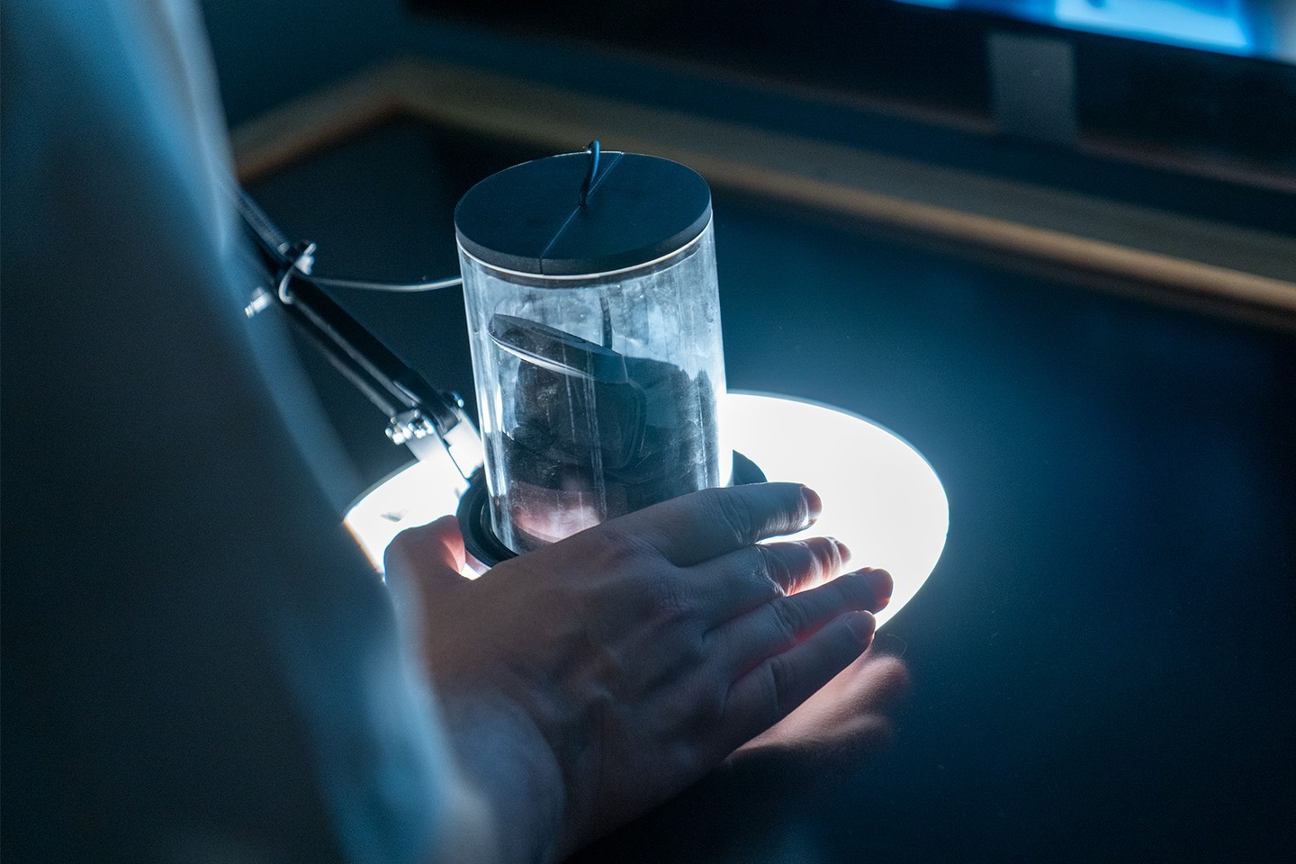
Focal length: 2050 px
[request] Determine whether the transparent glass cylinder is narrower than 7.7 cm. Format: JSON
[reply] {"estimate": false}
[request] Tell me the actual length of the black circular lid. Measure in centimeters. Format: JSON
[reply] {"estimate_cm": 8.6}
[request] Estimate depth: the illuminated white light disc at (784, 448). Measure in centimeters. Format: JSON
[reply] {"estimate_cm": 82.4}
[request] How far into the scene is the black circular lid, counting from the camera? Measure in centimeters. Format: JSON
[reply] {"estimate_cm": 68.1}
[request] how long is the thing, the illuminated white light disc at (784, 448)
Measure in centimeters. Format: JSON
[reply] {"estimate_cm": 22.9}
